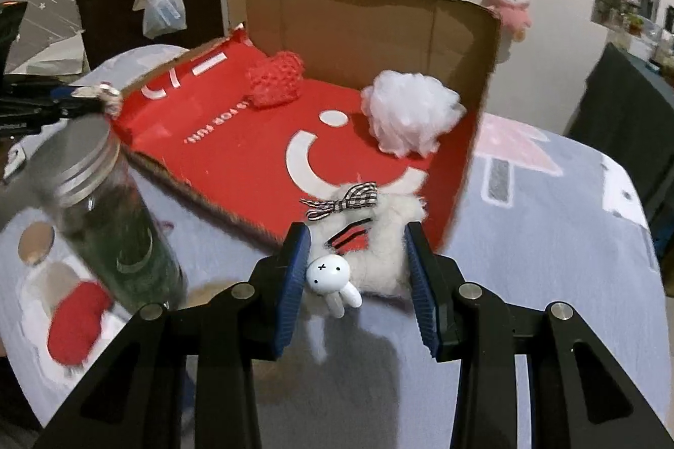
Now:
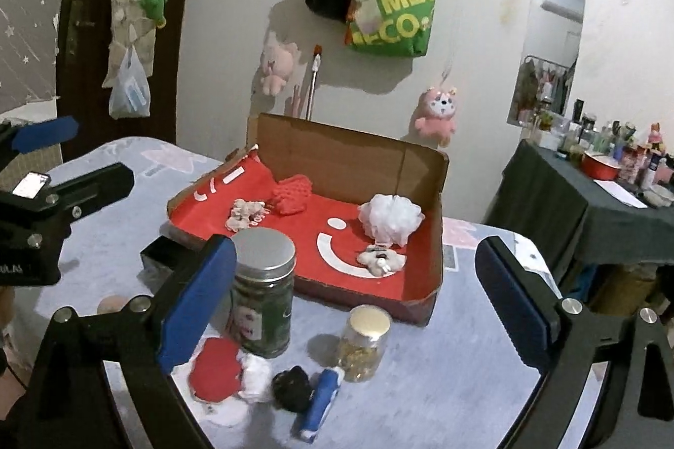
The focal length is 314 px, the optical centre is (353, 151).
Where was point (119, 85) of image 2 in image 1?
[149, 4]
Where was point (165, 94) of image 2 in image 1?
[207, 6]
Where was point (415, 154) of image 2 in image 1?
[452, 15]
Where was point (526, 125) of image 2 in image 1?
[612, 27]
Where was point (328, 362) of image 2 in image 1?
hidden
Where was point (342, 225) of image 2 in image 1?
[342, 120]
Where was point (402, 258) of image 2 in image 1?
[420, 175]
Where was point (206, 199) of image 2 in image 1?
[163, 97]
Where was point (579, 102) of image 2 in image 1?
[672, 10]
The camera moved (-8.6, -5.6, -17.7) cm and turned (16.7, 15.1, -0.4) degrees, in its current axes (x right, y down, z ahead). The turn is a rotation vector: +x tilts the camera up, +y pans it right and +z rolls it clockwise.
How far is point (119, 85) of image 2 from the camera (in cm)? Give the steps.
Same point in image 1: (149, 4)
Lens distortion: too large to triangulate
Depth: about 105.5 cm
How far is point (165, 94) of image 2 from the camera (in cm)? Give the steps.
Same point in image 1: (207, 6)
Lens distortion: too large to triangulate
Depth: about 149.9 cm
